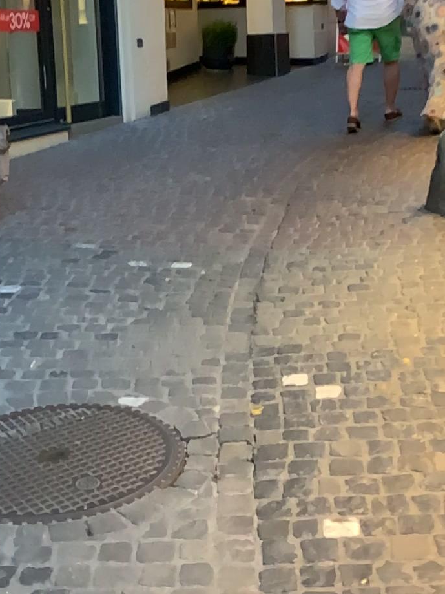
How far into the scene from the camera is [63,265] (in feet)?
15.7

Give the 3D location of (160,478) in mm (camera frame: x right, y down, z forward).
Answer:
(-170, 492, 2908)

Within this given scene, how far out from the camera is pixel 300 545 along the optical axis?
2543 mm

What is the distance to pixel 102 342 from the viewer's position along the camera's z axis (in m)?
3.90

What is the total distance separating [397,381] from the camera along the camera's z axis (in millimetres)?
3433

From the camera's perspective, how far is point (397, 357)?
364 centimetres

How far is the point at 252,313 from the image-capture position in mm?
4160

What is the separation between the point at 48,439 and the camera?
314cm

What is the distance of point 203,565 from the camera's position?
249 cm

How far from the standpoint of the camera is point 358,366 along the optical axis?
141 inches
